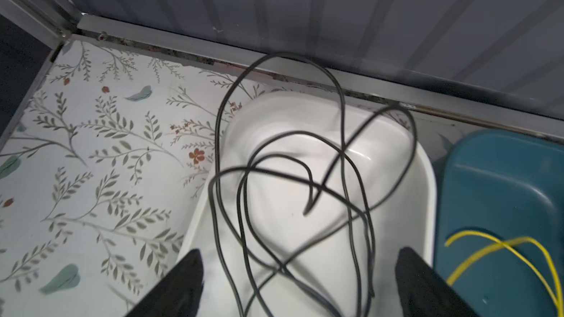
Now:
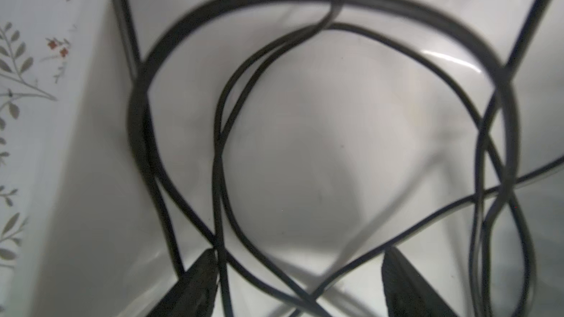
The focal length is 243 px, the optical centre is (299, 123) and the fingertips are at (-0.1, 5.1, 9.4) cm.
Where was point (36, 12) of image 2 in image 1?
[167, 112]
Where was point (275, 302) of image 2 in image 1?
[260, 268]
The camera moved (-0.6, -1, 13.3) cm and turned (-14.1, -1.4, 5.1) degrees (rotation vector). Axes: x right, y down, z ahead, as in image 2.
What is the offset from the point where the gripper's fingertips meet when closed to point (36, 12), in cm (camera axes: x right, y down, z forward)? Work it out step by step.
In image 1: (167, 112)
Lens distortion: small
Corrected for the turn = (167, 112) rotated by (14.1, 1.4, -5.1) degrees = (167, 63)
Parallax in x = 167 - 36 = 131 px
Pixels from centre = 167 - 299 = -132 px
Depth = (focal length × move right - pixels from centre × move ahead) / parallax = (243 × (-0.6) - (-132) × 13.3) / 131 = (-145.8 - (-1755.6)) / 131 = 1609.8 / 131 = 12.3 cm
Right of the camera ≈ -13.4 cm
Down from the camera ≈ -5.3 cm
Offset = (right, down, depth) - fingertips = (-13.4, -5.3, 12.3) - (-0.1, 5.1, 9.4) = (-13.3, -10.4, 2.9) cm
If I closed now, would that point be between the fingertips? no
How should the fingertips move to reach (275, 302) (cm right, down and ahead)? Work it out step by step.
In image 1: (260, 268)
Lens distortion: small
Corrected for the turn = (260, 268) rotated by (14.1, 1.4, -5.1) degrees = (279, 198)
Parallax in y = 198 - 302 = -104 px
Pixels from centre = 198 - 123 = 75 px
Depth = (focal length × move down - pixels from centre × move ahead) / parallax = (243 × (-1) - 75 × 13.3) / (-104) = (-243 - 997.5) / (-104) = -1240.5 / (-104) = 11.9 cm
Right of the camera ≈ -1.2 cm
Down from the camera ≈ 8.2 cm
Offset = (right, down, depth) - fingertips = (-1.2, 8.2, 11.9) - (-0.1, 5.1, 9.4) = (-1.1, 3.1, 2.5) cm
If I closed now, would that point be between the fingertips? no
